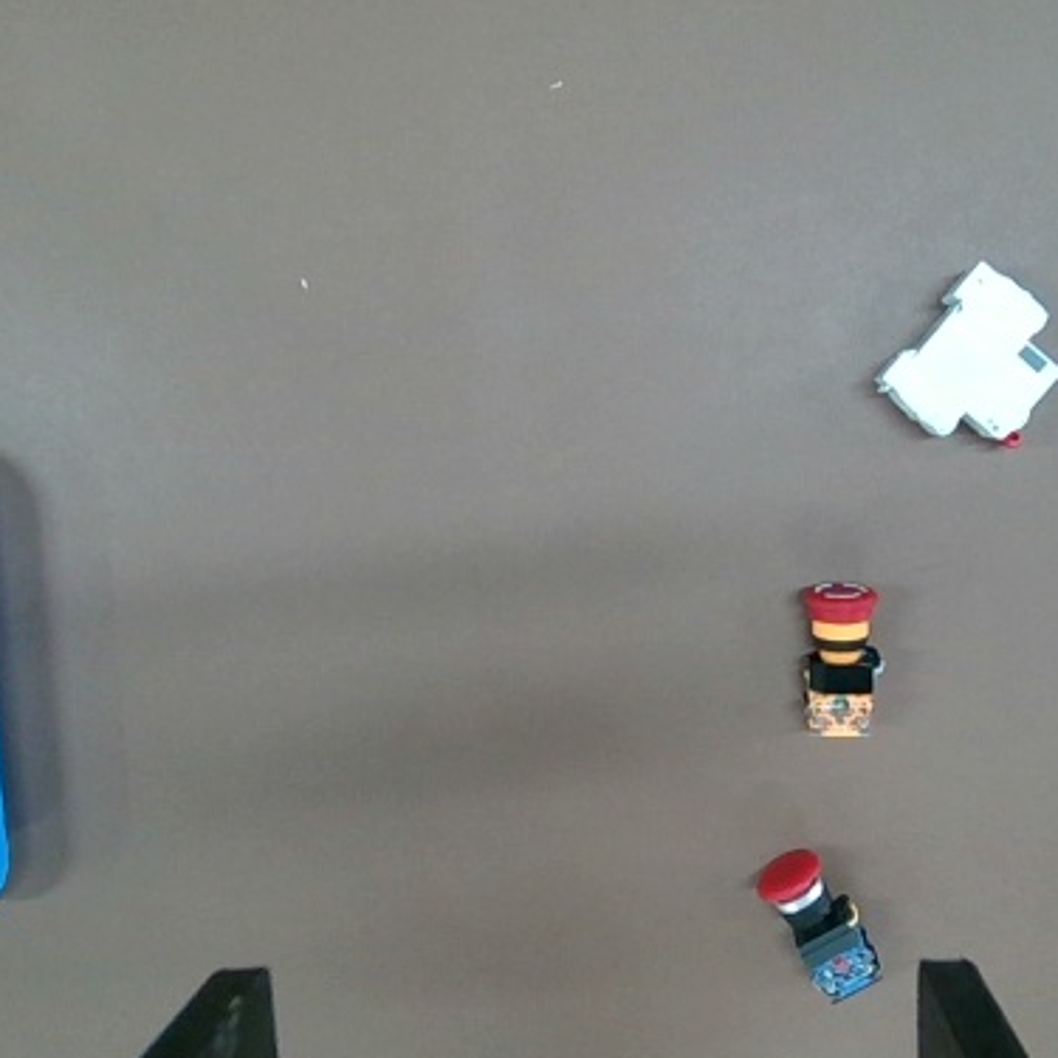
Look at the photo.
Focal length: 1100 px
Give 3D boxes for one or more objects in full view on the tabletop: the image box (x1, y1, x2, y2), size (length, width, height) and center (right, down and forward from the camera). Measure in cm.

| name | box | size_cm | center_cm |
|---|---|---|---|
| small toy figurine | [801, 581, 883, 736] | [7.9, 3.7, 3.0] | [16.3, 6.7, 55.9] |
| small toy figurine | [756, 849, 880, 1004] | [8.2, 3.8, 3.3] | [16.0, 21.5, 57.6] |

